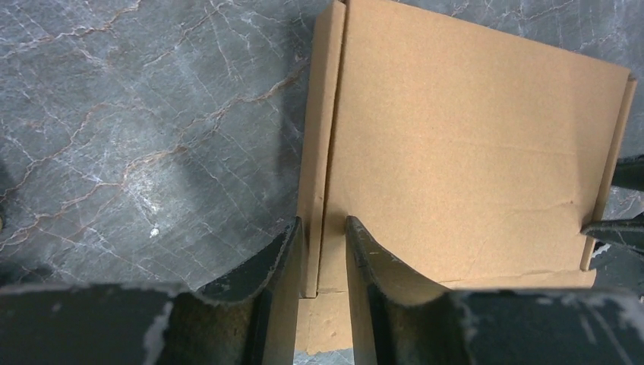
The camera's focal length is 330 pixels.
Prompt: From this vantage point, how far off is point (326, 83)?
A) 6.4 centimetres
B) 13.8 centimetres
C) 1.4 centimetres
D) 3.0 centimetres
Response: B

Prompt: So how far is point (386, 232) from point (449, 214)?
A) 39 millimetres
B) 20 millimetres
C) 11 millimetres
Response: A

